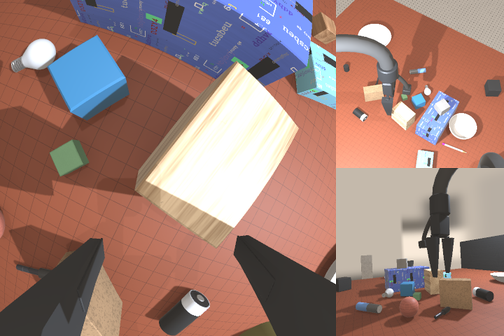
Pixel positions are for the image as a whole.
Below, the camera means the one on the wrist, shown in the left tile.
- The plug — how much sideways and how much up or down to line up?
(A) right: 5.0 inches / up: 2.6 inches
(B) left: 5.0 inches / up: 2.6 inches
(C) left: 5.0 inches / down: 2.6 inches
(D) right: 5.0 inches / down: 2.6 inches
- C
- What offset, measured in the gripper's frame, separates the fingertips from the cube at x=89, y=78?
(A) right: 1.9 inches / up: 3.6 inches / forward: 1.0 inches
(B) left: 1.9 inches / up: 3.6 inches / forward: 1.0 inches
(C) right: 1.9 inches / down: 3.6 inches / forward: 1.0 inches
(D) left: 1.9 inches / down: 3.6 inches / forward: 1.0 inches
- B
- To center the bulb on the gripper's axis, what sideways and vertical motion is required?
(A) right: 3.9 inches / down: 4.8 inches
(B) left: 3.9 inches / up: 4.8 inches
(C) right: 3.9 inches / up: 4.8 inches
(D) left: 3.9 inches / down: 4.8 inches
- B
- Robot, is the battery at x=184, y=313 under 8.5 inches from your finger tips?
(A) Yes
(B) No
- A
